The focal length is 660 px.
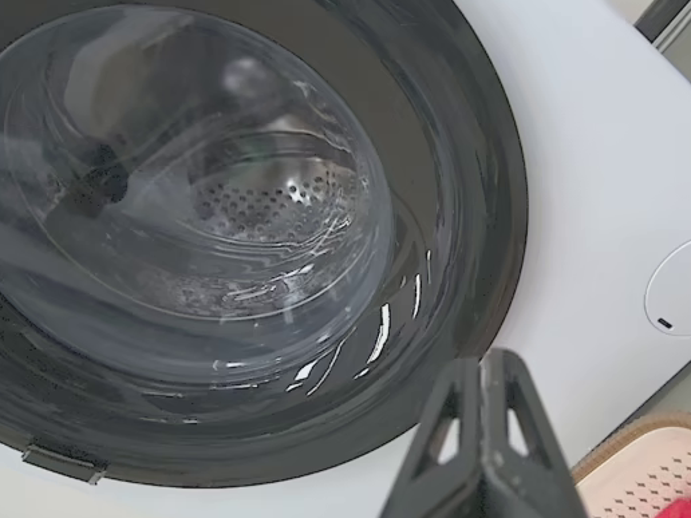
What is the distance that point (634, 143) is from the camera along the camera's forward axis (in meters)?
0.47

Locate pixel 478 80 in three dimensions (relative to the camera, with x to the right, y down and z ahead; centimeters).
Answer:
(8.8, -11.7, 42.7)

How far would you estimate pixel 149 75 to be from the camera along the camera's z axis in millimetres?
494

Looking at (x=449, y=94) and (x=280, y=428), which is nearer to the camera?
(x=449, y=94)

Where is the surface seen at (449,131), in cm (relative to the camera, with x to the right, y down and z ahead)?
(7.3, -8.8, 45.5)

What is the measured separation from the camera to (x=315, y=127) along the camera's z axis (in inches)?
20.46

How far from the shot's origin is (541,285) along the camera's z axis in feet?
1.78

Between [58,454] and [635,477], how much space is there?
0.47 meters

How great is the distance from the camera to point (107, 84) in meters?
0.50

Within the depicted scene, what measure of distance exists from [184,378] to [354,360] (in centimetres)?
14.9

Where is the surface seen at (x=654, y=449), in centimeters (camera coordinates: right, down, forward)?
(23.6, 14.8, 47.3)

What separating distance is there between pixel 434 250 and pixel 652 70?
0.21 metres

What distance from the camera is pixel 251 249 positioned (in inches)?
22.99

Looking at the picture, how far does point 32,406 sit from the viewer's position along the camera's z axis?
0.58m

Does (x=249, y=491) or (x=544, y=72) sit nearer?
(x=544, y=72)

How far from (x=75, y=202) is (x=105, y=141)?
58mm

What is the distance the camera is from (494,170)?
1.521ft

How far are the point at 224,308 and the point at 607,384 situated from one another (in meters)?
0.36

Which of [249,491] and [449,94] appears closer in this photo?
[449,94]

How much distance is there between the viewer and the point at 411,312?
1.791 ft

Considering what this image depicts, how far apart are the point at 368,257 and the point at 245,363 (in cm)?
15.3
